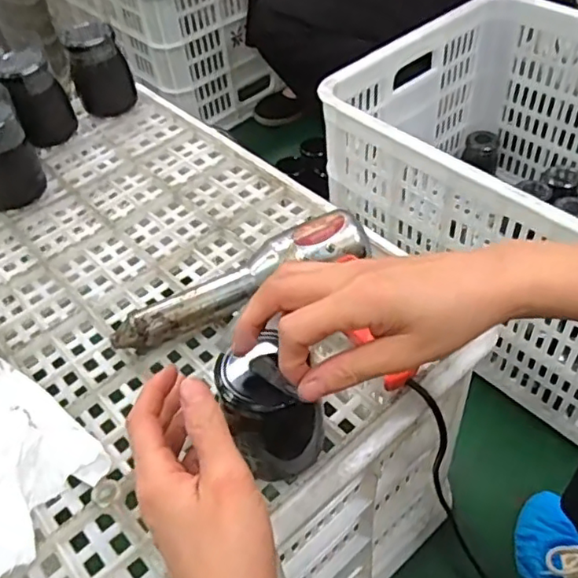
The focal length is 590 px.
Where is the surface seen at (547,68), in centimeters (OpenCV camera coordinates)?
(43.8, -37.2, 100.6)

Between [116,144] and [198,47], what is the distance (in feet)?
2.00

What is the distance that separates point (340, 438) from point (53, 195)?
415 millimetres

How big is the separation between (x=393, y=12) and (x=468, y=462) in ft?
2.42

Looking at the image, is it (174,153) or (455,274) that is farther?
(174,153)

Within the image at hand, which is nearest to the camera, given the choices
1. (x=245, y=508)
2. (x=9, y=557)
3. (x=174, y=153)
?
(x=245, y=508)

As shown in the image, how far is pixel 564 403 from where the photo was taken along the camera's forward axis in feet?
2.51

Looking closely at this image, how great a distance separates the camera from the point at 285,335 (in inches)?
11.50

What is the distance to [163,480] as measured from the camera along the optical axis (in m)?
0.28

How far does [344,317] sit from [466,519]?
1.659 ft

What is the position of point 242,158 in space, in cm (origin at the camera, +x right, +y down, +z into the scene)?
(-5.0, -14.1, 64.3)

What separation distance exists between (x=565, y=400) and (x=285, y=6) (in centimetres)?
75.4

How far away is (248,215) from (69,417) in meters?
0.26

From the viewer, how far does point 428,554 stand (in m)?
0.68

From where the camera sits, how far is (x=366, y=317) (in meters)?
0.29

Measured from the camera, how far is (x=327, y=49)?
106.7 cm

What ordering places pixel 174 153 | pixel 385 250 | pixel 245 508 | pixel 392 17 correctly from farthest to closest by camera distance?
pixel 392 17, pixel 174 153, pixel 385 250, pixel 245 508

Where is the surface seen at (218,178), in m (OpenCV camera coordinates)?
(-0.076, -0.118, 0.638)

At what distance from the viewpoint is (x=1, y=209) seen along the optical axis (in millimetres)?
622

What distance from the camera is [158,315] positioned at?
1.487 ft

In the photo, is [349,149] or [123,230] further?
[349,149]

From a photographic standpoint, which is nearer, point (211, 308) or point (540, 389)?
point (211, 308)

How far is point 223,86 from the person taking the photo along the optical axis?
1.30 metres
